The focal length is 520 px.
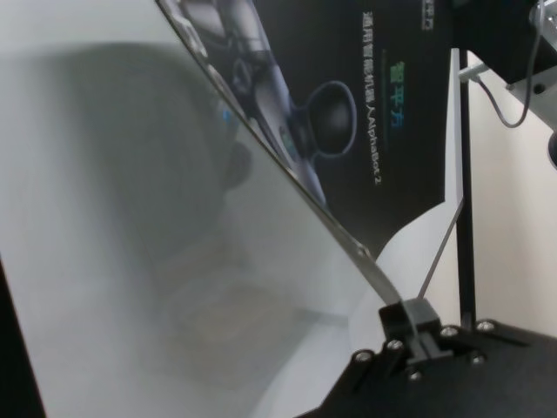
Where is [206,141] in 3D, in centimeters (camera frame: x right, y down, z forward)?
(-4.1, -4.1, 27.4)

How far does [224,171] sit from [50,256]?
0.120 m

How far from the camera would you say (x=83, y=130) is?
0.201 meters

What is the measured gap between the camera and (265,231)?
33.4cm

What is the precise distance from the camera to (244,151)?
30.8cm

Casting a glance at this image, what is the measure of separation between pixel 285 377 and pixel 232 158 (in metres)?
0.163

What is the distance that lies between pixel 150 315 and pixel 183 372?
3.9 centimetres

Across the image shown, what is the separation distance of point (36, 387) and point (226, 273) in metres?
0.127

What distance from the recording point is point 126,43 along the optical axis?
221 millimetres

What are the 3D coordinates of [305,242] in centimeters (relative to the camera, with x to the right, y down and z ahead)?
(1.6, 1.8, 39.3)

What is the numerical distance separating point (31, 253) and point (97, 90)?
2.73 inches

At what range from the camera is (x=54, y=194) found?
0.190 meters

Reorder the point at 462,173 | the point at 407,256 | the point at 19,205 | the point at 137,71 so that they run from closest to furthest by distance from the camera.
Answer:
the point at 19,205 → the point at 137,71 → the point at 407,256 → the point at 462,173

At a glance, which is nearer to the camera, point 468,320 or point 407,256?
point 407,256

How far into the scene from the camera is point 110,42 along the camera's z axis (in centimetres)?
21.3

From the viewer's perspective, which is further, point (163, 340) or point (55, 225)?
point (163, 340)

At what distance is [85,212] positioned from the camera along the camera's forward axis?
20.3 cm

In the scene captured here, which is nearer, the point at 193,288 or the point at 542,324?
the point at 193,288

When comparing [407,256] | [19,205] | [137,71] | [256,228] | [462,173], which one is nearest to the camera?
[19,205]

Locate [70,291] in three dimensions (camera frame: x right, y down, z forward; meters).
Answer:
(-0.080, 0.027, 0.196)

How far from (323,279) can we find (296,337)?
6.4cm

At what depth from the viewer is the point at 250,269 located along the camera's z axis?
1.039 ft

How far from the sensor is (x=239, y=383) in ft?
1.009
